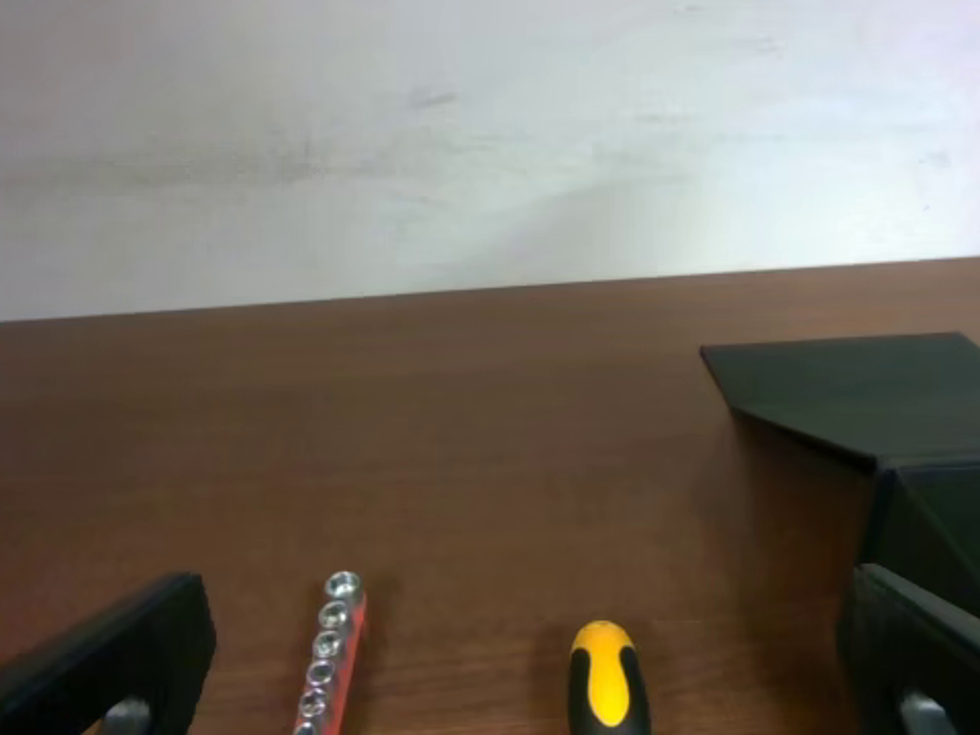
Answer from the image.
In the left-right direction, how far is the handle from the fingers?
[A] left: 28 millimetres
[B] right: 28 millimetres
B
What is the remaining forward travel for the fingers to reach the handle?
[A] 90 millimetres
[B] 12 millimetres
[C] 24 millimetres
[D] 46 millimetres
A
